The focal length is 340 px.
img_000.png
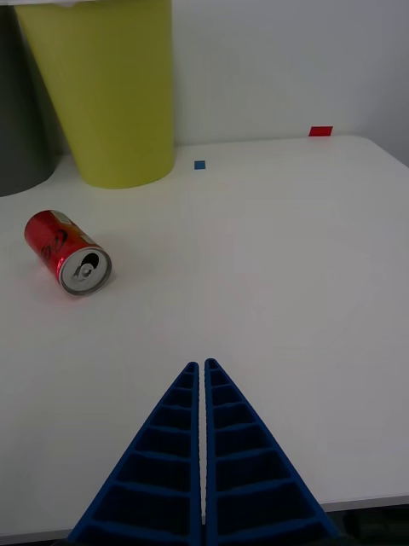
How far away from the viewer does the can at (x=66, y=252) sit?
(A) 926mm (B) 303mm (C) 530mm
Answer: (B) 303mm
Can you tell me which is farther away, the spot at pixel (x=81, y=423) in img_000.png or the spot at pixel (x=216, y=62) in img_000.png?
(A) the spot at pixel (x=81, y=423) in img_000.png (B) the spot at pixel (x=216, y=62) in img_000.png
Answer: (B) the spot at pixel (x=216, y=62) in img_000.png
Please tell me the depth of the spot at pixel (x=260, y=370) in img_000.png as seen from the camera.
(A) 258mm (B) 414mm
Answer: (A) 258mm
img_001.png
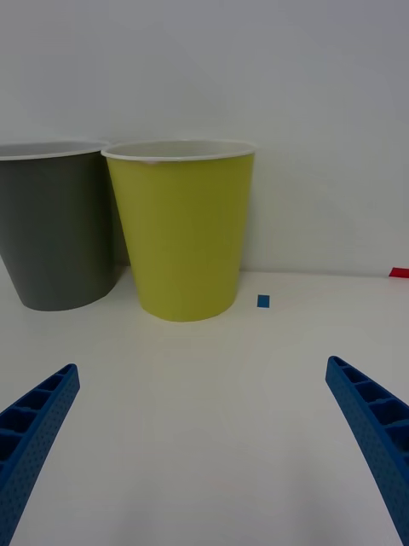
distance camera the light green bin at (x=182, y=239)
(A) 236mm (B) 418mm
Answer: (B) 418mm
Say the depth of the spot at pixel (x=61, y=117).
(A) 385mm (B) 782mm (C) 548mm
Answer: (C) 548mm
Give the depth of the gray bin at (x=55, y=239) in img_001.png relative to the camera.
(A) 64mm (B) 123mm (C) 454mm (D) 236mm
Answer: (C) 454mm
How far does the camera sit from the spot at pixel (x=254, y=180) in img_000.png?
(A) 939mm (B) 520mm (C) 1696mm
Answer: (B) 520mm
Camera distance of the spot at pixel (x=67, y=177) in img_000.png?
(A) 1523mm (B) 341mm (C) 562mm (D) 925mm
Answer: (C) 562mm
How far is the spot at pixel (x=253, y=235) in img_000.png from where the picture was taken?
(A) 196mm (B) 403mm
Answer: (B) 403mm
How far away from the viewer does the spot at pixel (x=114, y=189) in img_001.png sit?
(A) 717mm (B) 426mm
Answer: (B) 426mm
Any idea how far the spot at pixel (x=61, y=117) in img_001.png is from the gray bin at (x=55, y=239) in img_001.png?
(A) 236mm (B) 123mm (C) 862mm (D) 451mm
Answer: (A) 236mm
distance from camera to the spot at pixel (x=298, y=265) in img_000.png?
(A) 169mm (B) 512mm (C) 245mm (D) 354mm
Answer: (D) 354mm
